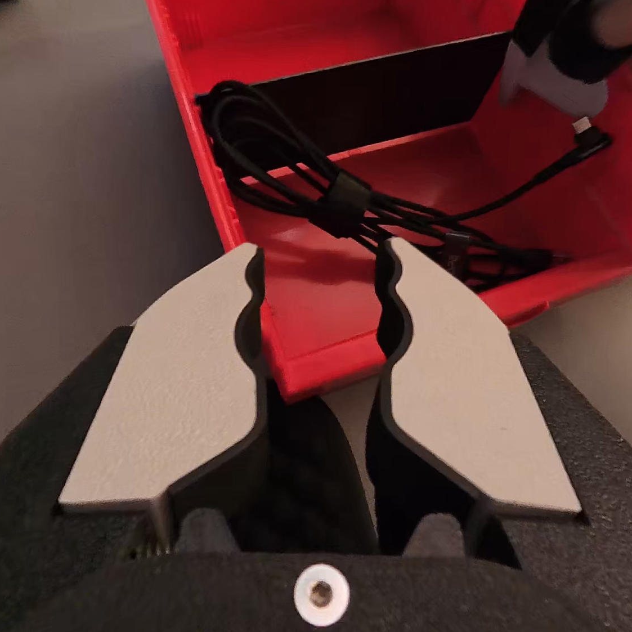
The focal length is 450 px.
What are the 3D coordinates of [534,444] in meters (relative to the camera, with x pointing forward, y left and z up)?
(0.072, -0.034, -0.019)

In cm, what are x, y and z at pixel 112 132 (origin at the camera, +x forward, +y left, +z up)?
(30.6, 14.0, 12.8)

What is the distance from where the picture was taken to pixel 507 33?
0.811 ft

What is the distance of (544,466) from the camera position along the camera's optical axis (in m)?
0.07

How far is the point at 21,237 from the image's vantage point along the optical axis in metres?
0.28

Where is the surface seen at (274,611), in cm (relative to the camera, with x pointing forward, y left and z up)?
(5.1, 0.4, -3.1)

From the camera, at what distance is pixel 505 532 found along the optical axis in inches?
2.43

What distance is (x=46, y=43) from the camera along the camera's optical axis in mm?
328

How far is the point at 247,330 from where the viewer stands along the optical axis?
0.321 feet

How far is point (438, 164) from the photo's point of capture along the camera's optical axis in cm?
30.7

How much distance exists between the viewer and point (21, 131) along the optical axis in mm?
302

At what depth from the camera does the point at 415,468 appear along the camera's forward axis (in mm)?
70
